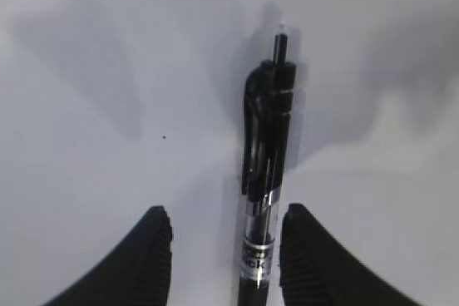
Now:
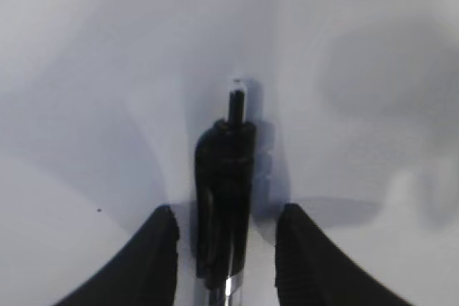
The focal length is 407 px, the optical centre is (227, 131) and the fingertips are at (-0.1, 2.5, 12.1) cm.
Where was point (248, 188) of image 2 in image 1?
[287, 118]
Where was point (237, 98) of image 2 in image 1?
[281, 41]
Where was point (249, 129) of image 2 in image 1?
[291, 67]
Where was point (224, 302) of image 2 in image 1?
[265, 211]
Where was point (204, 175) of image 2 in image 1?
[252, 105]
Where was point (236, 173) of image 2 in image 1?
[278, 103]
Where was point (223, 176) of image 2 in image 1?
[267, 105]
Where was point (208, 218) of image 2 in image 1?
[253, 142]
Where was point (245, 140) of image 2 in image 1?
[287, 76]
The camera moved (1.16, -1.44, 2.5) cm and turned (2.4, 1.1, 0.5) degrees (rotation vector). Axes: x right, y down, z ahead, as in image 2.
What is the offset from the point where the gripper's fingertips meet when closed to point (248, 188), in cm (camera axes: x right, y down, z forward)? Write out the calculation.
In image 1: (287, 118)
Lens distortion: small
With the camera's turn undone = (287, 118) rotated by (-2.4, -1.1, -0.5) degrees = (279, 135)
Parallax in y = 135 - 188 = -53 px
Pixels from centre = 135 - 131 = 4 px
Depth = (focal length * move down - pixels from centre * move ahead) / parallax = (407 * (-1.44) - 4 * 2.5) / (-53) = (-586.08 - 10) / (-53) = -596.08 / (-53) = 11.2 cm
Right of the camera = (x - centre x) * depth / focal length = (248 - 227) * 11.2 / 407 = 0.6 cm
Down from the camera = (y - centre y) * depth / focal length = (188 - 131) * 11.2 / 407 = 1.6 cm
Offset = (right, down, depth) - fingertips = (0.6, 1.6, 11.2) - (-0.1, 2.5, 12.1) = (0.7, -0.9, -0.9) cm
Between the fingers? maybe
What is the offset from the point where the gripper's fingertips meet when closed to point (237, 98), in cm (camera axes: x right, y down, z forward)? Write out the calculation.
In image 1: (281, 41)
Lens distortion: small
With the camera's turn undone = (281, 41) rotated by (-2.4, -1.1, -0.5) degrees = (272, 58)
Parallax in y = 58 - 98 = -40 px
Pixels from centre = 58 - 131 = -73 px
Depth = (focal length * move down - pixels from centre * move ahead) / parallax = (407 * (-1.44) - (-73) * 2.5) / (-40) = (-586.08 - (-182.5)) / (-40) = -403.58 / (-40) = 10.1 cm
Right of the camera = (x - centre x) * depth / focal length = (237 - 227) * 10.1 / 407 = 0.2 cm
Down from the camera = (y - centre y) * depth / focal length = (98 - 131) * 10.1 / 407 = -0.8 cm
Offset = (right, down, depth) - fingertips = (0.2, -0.8, 10.1) - (-0.1, 2.5, 12.1) = (0.3, -3.3, -2.0) cm
Between the fingers? no
